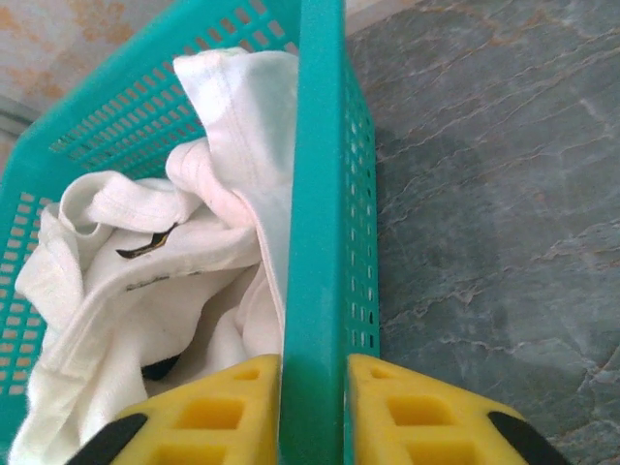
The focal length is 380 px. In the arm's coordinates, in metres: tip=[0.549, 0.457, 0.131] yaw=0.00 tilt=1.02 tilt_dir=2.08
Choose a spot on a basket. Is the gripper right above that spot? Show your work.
Basket: at (119, 123)
Spot straight below the gripper: (315, 371)
Gap right in the image ≈ -0.180 m
Gap up in the image ≈ 0.166 m
Image right, in the arm's axes = (cos(yaw), sin(yaw)) = (cos(0.00), sin(0.00)) = (1.000, 0.000)
Image up, in the arm's axes = (-sin(yaw), cos(yaw)) = (0.000, 1.000)
Move = gap right × image right + gap up × image up = -0.180 × (1.000, 0.000) + 0.166 × (0.000, 1.000) = (-0.180, 0.166) m
Goal = tip + move = (0.549, 0.457) + (-0.180, 0.166) = (0.369, 0.623) m
Length of the move = √((-0.180)² + 0.166²) = 0.245 m
Lined up (within 0.02 m)? 0.245 ≥ 0.02, so no
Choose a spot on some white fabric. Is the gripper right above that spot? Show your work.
White fabric: at (119, 314)
Spot straight below the gripper: (315, 371)
Gap right in the image ≈ -0.124 m
Gap up in the image ≈ 0.028 m
Image right, in the arm's axes = (cos(yaw), sin(yaw)) = (cos(0.00), sin(0.00)) = (1.000, 0.000)
Image up, in the arm's axes = (-sin(yaw), cos(yaw)) = (0.000, 1.000)
Move = gap right × image right + gap up × image up = -0.124 × (1.000, 0.000) + 0.028 × (0.000, 1.000) = (-0.124, 0.028) m
Goal = tip + move = (0.549, 0.457) + (-0.124, 0.028) = (0.425, 0.485) m
Length of the move = √((-0.124)² + 0.028²) = 0.127 m
Lined up (within 0.02 m)? 0.127 ≥ 0.02, so no
